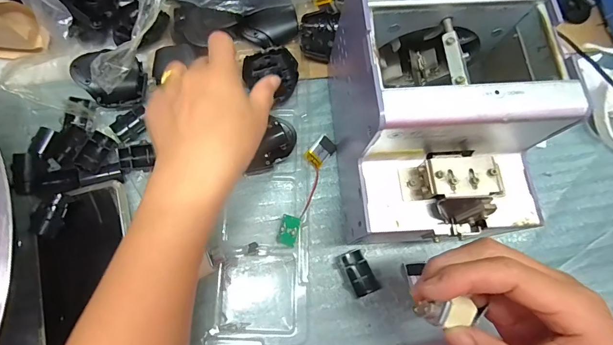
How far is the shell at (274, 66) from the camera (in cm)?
36.9
